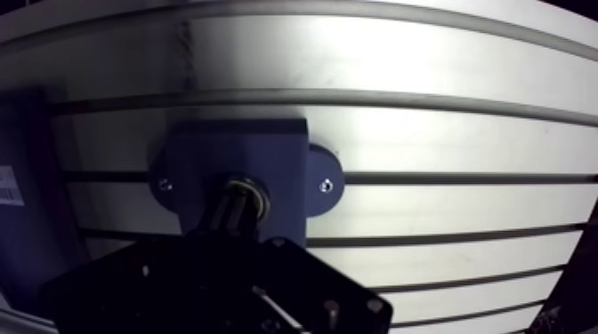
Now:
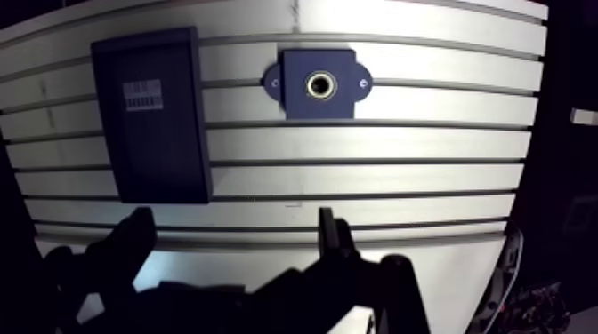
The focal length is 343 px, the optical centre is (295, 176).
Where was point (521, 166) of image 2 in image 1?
[558, 273]
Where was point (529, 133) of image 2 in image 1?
[579, 233]
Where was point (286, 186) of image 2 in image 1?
hidden
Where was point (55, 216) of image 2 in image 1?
out of view
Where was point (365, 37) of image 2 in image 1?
[324, 96]
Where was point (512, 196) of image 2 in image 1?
[537, 308]
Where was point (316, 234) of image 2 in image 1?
out of view
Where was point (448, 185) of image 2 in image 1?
[453, 309]
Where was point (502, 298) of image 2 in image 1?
out of view
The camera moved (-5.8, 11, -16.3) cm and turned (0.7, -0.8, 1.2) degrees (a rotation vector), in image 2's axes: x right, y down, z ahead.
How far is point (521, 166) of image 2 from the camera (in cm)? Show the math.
In image 1: (558, 273)
Lens distortion: too large to triangulate
Depth by eye: about 41.8 cm
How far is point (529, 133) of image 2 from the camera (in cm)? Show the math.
In image 1: (579, 233)
Lens distortion: too large to triangulate
Depth by eye: about 39.4 cm
